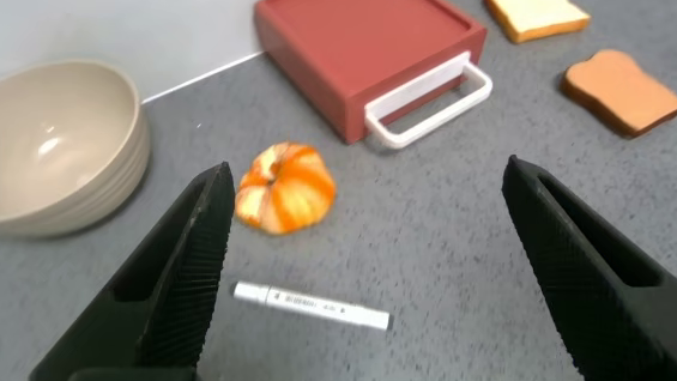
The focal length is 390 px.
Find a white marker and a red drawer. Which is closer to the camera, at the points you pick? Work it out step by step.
White marker: pixel (274, 297), depth: about 34.8 cm
Red drawer: pixel (373, 46), depth: about 43.6 cm
Depths: 34.8 < 43.6
Closer: white marker
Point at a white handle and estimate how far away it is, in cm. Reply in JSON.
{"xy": [439, 76], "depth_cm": 44.3}
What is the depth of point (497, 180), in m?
0.42
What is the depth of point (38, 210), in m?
0.32
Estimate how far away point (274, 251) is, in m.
0.39
